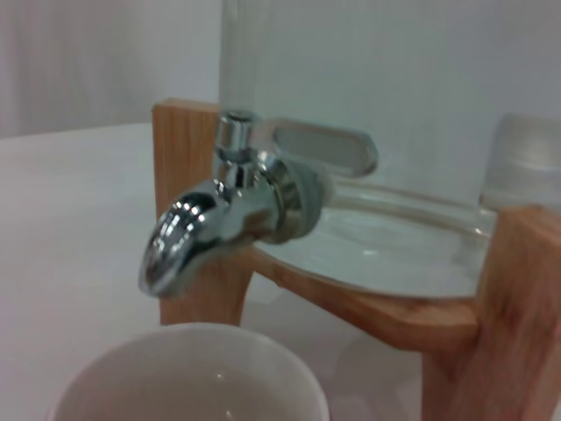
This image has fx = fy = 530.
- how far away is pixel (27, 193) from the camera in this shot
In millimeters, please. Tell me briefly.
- In camera coordinates, pixel (27, 193) has a depth of 490 millimeters.
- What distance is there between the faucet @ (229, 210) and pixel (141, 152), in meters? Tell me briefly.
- The 3D distance between the faucet @ (229, 210) and pixel (141, 152) comes to 0.476 meters.
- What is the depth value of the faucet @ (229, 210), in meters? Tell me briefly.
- From the viewpoint of this photo, the faucet @ (229, 210) is 0.166 meters away.
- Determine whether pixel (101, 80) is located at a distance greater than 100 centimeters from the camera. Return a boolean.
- false
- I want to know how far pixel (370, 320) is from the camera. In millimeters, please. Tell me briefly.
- Looking through the camera, pixel (370, 320) is about 186 millimeters away.
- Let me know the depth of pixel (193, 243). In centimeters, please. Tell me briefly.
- The range from the camera to pixel (193, 243) is 16.0 centimeters.
